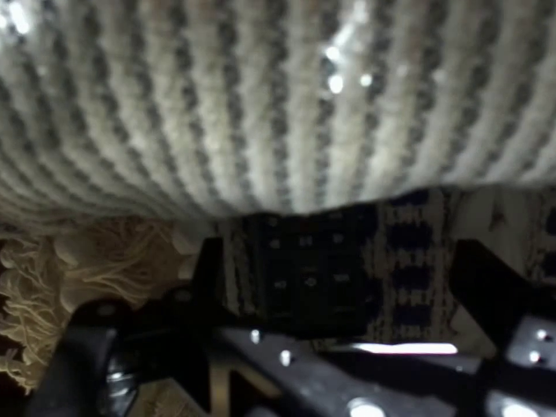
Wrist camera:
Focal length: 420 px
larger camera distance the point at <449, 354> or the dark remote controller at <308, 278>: dark remote controller at <308, 278>
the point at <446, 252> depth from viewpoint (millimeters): 198
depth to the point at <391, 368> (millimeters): 92
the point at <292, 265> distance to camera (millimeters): 195
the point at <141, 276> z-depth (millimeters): 186
